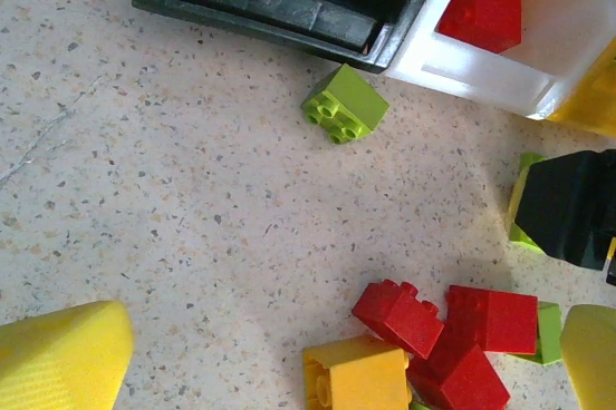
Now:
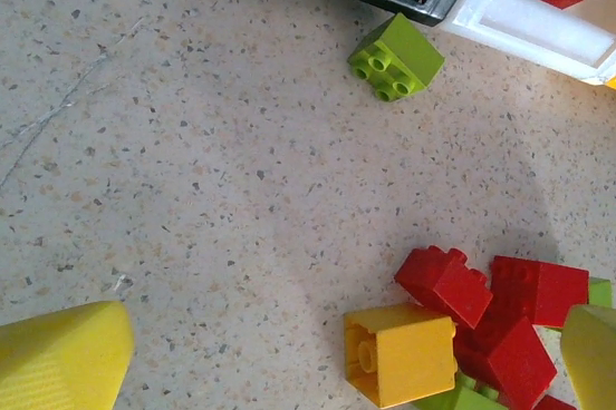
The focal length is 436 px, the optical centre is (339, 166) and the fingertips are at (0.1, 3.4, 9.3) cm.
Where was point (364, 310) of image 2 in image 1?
[322, 344]
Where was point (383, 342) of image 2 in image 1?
[336, 377]
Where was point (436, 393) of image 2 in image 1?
out of view
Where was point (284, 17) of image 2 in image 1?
[238, 69]
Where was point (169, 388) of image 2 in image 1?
out of view
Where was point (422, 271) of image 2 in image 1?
[375, 305]
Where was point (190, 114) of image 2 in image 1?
[148, 164]
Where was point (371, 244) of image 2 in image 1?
[327, 280]
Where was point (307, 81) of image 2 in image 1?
[262, 128]
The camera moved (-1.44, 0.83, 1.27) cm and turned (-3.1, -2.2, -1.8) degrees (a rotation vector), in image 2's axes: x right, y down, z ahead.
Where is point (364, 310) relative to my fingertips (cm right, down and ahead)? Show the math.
Same point in image 1: (322, 344)
Lens distortion: small
Corrected for the turn = (322, 344) rotated by (3.1, 2.2, 1.8) degrees = (334, 317)
Disparity in x = 334 - 364 = -30 px
Pixels from centre = 334 - 339 = -5 px
Depth = (focal length * move right - pixels from centre * move ahead) / disparity = (436 * (-1.44) - (-5) * 1.27) / (-30) = (-627.84 - (-6.35)) / (-30) = -621.49 / (-30) = 20.7 cm
Right of the camera = (x - centre x) * depth / focal length = (364 - 339) * 20.7 / 436 = 1.2 cm
Down from the camera = (y - centre y) * depth / focal length = (310 - 166) * 20.7 / 436 = 6.8 cm
From the fingertips = (right, down, depth) - fingertips = (1.2, 6.8, 20.7) - (0.1, 3.4, 9.3) = (1.1, 3.4, 11.4) cm
Between the fingers? no
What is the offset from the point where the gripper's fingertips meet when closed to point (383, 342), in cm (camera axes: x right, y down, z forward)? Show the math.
Same point in image 1: (336, 377)
Lens distortion: small
Corrected for the turn = (336, 377) rotated by (3.1, 2.2, 1.8) degrees = (347, 349)
Disparity in x = 347 - 383 = -36 px
Pixels from centre = 347 - 339 = 8 px
Depth = (focal length * move right - pixels from centre * move ahead) / disparity = (436 * (-1.44) - 8 * 1.27) / (-36) = (-627.84 - 10.16) / (-36) = -638 / (-36) = 17.7 cm
Right of the camera = (x - centre x) * depth / focal length = (383 - 339) * 17.7 / 436 = 1.8 cm
Down from the camera = (y - centre y) * depth / focal length = (342 - 166) * 17.7 / 436 = 7.1 cm
From the fingertips = (right, down, depth) - fingertips = (1.8, 7.1, 17.7) - (0.1, 3.4, 9.3) = (1.7, 3.7, 8.4) cm
Between the fingers? no
